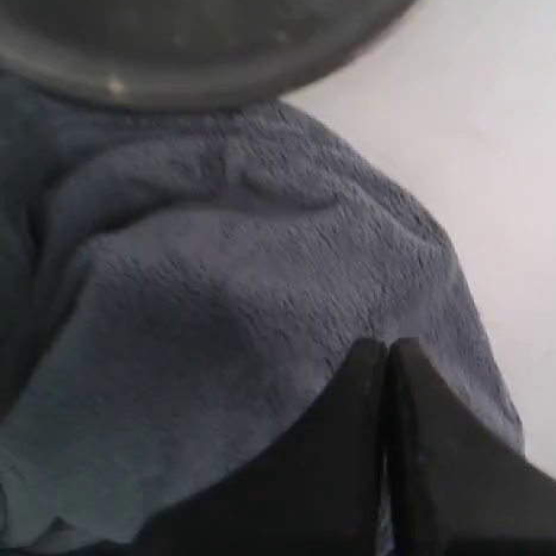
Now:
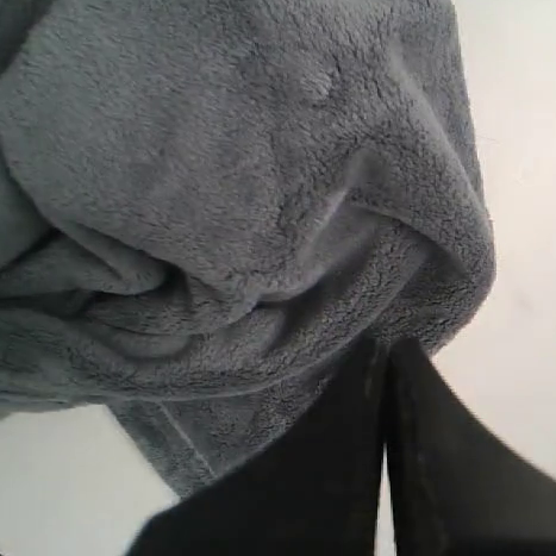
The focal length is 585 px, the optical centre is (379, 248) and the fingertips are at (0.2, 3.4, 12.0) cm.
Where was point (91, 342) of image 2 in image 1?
out of view
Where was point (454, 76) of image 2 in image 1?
[457, 302]
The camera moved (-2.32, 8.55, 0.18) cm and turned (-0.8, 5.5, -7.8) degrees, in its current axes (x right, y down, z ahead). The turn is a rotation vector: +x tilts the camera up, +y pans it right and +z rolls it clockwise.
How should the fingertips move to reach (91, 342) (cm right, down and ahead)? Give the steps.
Same point in image 1: out of view, so can't triangulate
Depth ≈ 22.5 cm
Right of the camera = (x - centre x) * depth / focal length = (91 - 379) * 22.5 / 585 = -11.1 cm
Down from the camera = (y - centre y) * depth / focal length = (342 - 248) * 22.5 / 585 = 3.6 cm
From the fingertips = (right, down, depth) - fingertips = (-11.1, 3.6, 22.5) - (0.2, 3.4, 12.0) = (-11.3, 0.2, 10.5) cm
Would closing now pinch that exact spot? no
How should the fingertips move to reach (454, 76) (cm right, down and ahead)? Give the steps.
Same point in image 1: (457, 302)
Lens distortion: small
Without the rotation = (457, 302) rotated by (0.8, -5.5, 7.8) degrees = (393, 300)
Shift in y = 300 - 76 = 224 px
Pixels from centre = 300 - 248 = 52 px
Depth = (focal length * move down - pixels from centre * move ahead) / shift = (585 * 8.55 - 52 * 0.18) / 224 = (5001.75 - 9.36) / 224 = 4992.39 / 224 = 22.3 cm
Right of the camera = (x - centre x) * depth / focal length = (454 - 379) * 22.3 / 585 = 2.9 cm
Down from the camera = (y - centre y) * depth / focal length = (76 - 248) * 22.3 / 585 = -6.6 cm
From the fingertips = (right, down, depth) - fingertips = (2.9, -6.6, 22.3) - (0.2, 3.4, 12.0) = (2.7, -10.0, 10.3) cm
Would closing now pinch that exact spot? no
